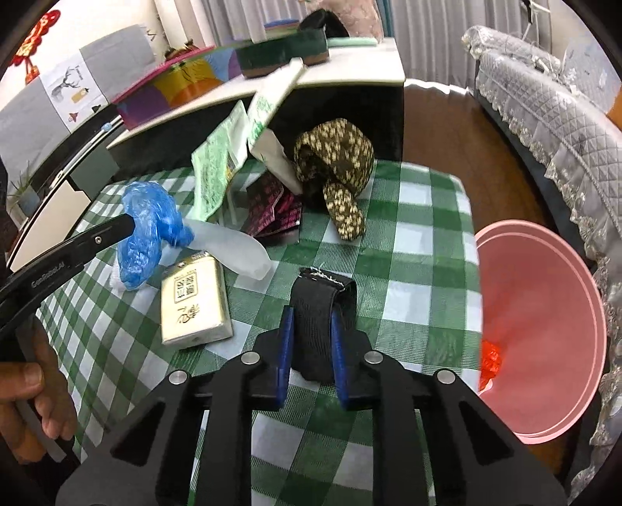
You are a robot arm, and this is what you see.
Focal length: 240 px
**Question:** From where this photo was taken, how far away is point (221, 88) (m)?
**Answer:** About 0.291 m

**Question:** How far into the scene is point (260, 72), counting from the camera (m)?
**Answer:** About 0.262 m

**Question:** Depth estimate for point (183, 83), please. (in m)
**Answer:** About 0.256 m

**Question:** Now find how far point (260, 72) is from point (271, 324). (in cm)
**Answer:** About 32.7 cm

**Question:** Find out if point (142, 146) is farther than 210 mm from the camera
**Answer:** Yes

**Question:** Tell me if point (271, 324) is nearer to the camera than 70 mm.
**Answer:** No

